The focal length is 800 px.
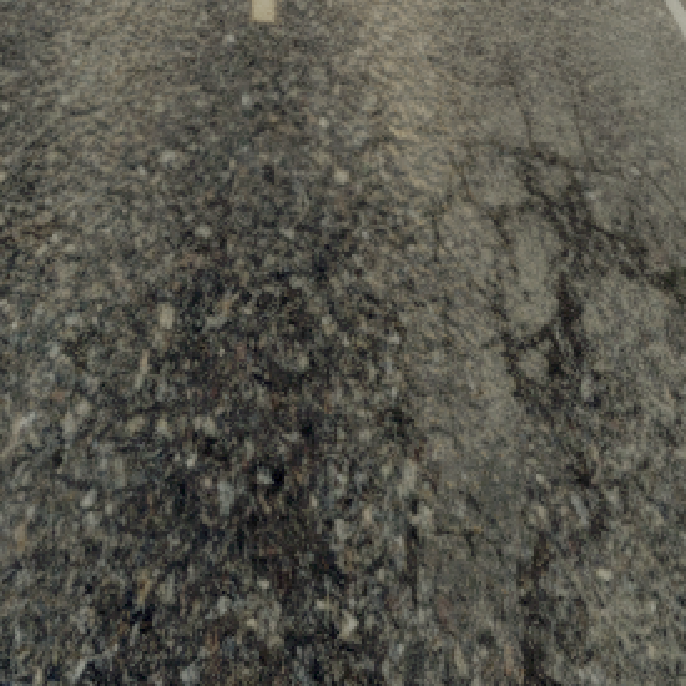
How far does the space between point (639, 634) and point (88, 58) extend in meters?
4.79

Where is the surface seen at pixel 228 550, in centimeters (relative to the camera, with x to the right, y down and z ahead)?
(-48, 87, 323)

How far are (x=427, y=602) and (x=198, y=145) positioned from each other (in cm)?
313

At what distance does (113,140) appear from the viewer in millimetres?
4932

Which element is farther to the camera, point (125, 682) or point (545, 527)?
point (545, 527)

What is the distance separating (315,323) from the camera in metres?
4.15

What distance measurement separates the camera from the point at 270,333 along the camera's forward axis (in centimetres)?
406

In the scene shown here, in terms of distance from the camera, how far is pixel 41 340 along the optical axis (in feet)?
12.6

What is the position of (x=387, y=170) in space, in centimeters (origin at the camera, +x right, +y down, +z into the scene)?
(28, -104, 510)

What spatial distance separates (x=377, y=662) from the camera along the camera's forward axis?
3.00 metres

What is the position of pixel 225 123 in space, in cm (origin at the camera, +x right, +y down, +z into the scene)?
(-74, -135, 518)

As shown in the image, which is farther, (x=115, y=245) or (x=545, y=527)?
(x=115, y=245)

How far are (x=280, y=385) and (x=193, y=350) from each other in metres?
0.47

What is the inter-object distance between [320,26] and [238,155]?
5.62ft

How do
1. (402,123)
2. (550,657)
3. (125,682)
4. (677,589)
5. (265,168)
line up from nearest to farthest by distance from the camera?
1. (125,682)
2. (550,657)
3. (677,589)
4. (265,168)
5. (402,123)

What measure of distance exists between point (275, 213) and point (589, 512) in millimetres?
2393

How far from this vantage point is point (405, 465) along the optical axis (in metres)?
3.64

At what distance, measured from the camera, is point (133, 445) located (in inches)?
138

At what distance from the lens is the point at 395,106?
5.59 meters

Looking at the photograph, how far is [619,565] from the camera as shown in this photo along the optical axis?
3.45 m

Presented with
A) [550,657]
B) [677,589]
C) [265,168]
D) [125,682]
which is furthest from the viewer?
[265,168]

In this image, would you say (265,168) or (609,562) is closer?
(609,562)

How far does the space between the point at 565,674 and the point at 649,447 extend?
134cm
